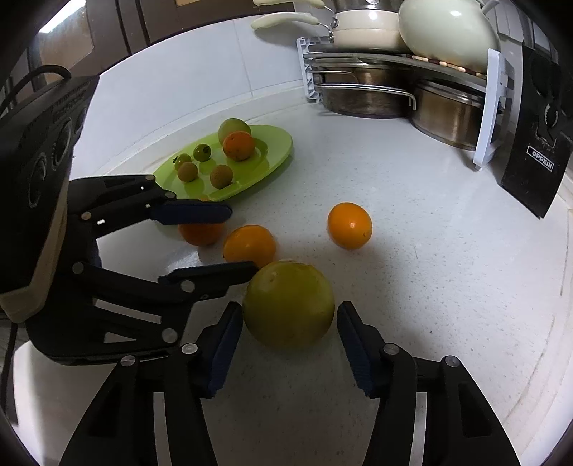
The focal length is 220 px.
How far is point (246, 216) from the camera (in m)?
0.20
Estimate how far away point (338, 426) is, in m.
0.09
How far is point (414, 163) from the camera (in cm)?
22.4
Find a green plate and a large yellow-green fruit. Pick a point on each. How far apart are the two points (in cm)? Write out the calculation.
Green plate: at (273, 143), depth ≈ 27.4 cm
Large yellow-green fruit: at (289, 300), depth ≈ 9.3 cm
Offset across the image ≈ 16.3 cm
Depth offset = 27.4 − 9.3 = 18.1 cm
Distance = √(offset across the image² + depth offset²) = √(16.3² + 18.1²) = 24.4 cm
